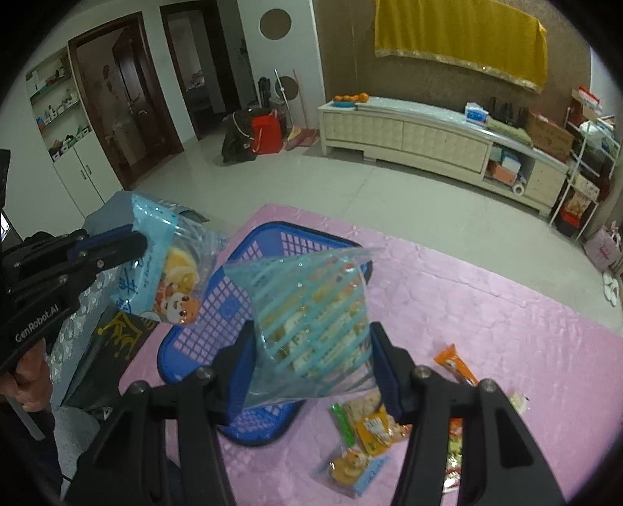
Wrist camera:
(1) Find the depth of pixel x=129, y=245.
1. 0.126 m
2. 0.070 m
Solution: 1
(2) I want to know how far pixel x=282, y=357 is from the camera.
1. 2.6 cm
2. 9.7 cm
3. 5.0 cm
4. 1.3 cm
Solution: 2
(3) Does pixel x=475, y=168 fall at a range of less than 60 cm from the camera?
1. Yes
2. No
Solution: 2
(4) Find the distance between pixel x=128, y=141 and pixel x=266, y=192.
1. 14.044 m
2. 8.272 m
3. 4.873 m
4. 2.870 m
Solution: 4
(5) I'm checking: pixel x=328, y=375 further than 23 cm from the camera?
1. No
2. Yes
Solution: 1
